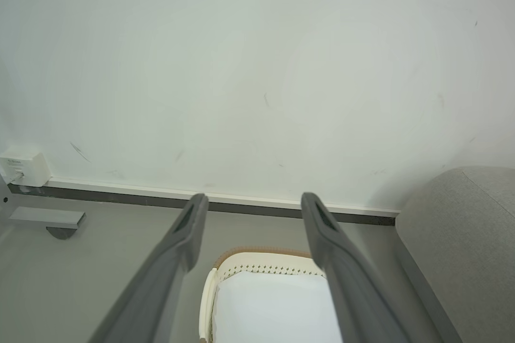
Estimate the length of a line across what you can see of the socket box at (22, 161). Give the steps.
Actual span ≈ 11.7 cm
Edges: (15, 147), (35, 186)
Apparent span = √((35 - 15)² + (186 - 147)²) = 44 px
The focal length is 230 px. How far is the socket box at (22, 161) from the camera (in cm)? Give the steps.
Depth = focal length · actual span / apparent span = 230 · 11.7 / 44 = 61.2 cm
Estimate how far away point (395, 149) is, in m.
0.647
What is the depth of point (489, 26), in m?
0.466
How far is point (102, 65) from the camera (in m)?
0.501
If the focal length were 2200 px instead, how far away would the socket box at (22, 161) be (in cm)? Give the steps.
Depth = focal length · actual span / apparent span = 2200 · 11.7 / 44 = 585.0 cm
